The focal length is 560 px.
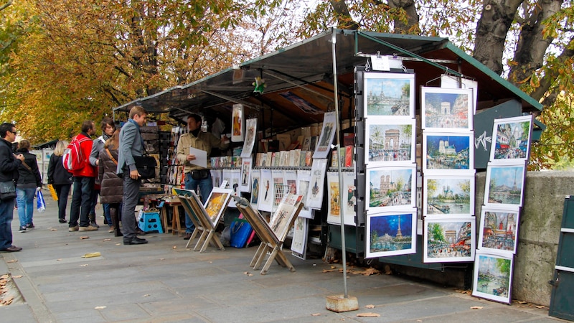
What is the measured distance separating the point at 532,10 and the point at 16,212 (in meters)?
16.1

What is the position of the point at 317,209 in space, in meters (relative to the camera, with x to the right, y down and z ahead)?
(0.38, 0.60, 6.96)

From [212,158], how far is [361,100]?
5.40 meters

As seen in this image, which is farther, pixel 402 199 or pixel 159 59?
pixel 159 59

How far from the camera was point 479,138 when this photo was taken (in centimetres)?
576

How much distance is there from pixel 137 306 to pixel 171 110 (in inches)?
297

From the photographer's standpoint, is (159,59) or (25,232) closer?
(25,232)

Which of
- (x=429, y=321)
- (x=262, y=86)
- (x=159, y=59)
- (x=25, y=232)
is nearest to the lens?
(x=429, y=321)

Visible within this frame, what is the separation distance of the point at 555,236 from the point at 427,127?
1465 millimetres

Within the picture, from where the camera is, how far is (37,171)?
39.2 feet

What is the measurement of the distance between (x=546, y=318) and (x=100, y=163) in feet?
26.7

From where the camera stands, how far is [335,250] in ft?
24.0

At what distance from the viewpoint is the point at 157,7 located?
1309cm

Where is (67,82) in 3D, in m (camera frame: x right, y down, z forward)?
(-7.17, -2.57, 18.44)

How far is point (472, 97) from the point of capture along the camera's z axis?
219 inches

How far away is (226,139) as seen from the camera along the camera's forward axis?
10.6 metres

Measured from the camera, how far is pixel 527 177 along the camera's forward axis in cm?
505

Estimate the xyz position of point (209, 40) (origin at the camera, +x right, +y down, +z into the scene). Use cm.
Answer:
(-270, -424, 1977)

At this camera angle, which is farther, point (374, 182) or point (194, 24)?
point (194, 24)

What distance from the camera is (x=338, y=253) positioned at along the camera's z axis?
7.32m

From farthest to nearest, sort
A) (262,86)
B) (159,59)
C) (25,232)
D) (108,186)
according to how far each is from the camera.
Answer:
(159,59) → (25,232) → (108,186) → (262,86)

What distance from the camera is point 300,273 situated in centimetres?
665

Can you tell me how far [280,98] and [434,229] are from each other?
420cm
